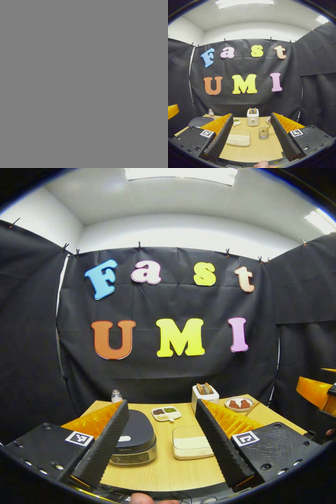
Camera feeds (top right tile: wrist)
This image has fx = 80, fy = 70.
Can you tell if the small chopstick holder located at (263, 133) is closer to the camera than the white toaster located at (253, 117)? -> yes
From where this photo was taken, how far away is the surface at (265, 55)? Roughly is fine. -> about 115 cm
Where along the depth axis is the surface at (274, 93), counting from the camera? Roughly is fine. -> about 107 cm
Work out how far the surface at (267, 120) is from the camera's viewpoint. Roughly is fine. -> about 78 cm
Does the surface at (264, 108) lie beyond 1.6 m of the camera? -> no
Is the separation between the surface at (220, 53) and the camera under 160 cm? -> yes
